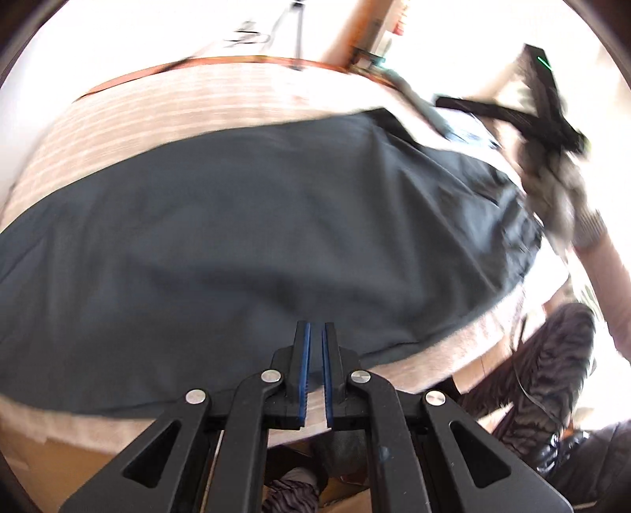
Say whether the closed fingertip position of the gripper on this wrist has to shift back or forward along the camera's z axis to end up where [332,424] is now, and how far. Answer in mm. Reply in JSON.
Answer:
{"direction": "back", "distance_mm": 67}

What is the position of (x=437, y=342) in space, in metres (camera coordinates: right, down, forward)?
(0.126, 0.077, 0.213)

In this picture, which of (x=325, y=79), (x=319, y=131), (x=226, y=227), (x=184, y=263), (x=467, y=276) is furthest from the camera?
(x=325, y=79)

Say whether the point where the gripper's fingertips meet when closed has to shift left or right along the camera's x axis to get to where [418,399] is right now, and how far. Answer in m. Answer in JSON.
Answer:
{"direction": "right", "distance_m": 0.035}

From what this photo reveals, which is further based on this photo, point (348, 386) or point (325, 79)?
point (325, 79)

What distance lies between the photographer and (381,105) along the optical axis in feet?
1.384

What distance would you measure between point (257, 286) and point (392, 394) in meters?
0.139

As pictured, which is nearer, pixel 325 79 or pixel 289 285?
pixel 289 285

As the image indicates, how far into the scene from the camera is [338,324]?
0.620 feet

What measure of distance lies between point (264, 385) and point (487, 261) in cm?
32.4

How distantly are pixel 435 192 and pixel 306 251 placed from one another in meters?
0.207

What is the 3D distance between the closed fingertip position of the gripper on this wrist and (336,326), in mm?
62

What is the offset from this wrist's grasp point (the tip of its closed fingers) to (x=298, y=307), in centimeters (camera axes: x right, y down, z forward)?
(-1.2, -0.2, 5.7)

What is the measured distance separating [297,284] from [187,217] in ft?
0.376

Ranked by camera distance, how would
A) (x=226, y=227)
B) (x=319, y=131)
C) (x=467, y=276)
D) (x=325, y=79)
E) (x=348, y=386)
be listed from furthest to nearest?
(x=325, y=79) > (x=319, y=131) > (x=467, y=276) > (x=226, y=227) > (x=348, y=386)

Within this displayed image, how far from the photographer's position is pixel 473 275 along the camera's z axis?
237mm

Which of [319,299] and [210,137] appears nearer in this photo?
[319,299]

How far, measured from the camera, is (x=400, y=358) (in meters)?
0.196

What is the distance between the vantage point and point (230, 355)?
158 mm

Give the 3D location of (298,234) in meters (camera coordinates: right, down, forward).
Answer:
(-0.013, -0.028, 0.211)

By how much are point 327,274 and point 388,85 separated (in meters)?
0.572

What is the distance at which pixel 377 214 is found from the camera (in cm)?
24.6

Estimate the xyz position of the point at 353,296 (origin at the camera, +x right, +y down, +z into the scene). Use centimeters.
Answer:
(3.4, 2.5, 20.2)

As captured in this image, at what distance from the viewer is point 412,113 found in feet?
1.462

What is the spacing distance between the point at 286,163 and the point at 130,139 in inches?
9.06

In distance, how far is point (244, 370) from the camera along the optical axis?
0.155 m

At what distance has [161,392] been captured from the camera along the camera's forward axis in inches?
5.14
